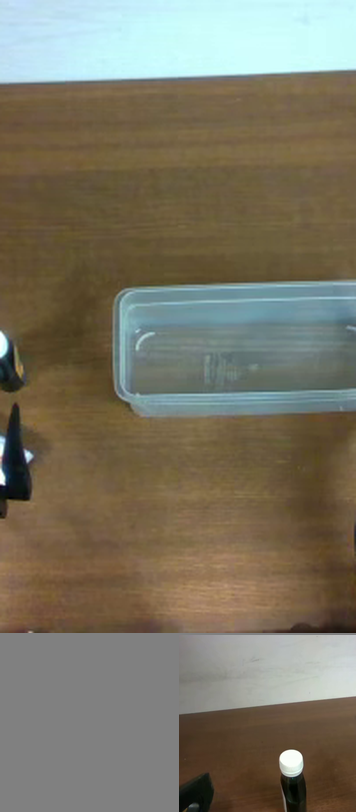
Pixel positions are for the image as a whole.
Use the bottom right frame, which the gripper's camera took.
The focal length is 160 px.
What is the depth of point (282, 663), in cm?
55.8
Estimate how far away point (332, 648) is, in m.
0.550
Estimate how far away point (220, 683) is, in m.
0.569
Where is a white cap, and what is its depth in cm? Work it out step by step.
Location: (291, 763)
Edges: (291, 749), (291, 776)
Apparent size = 776 - 749 = 27 px
Physical size: about 3.4 cm
Distance from the camera = focal length * physical size / apparent size = 160 * 3.4 / 27 = 20.1 cm
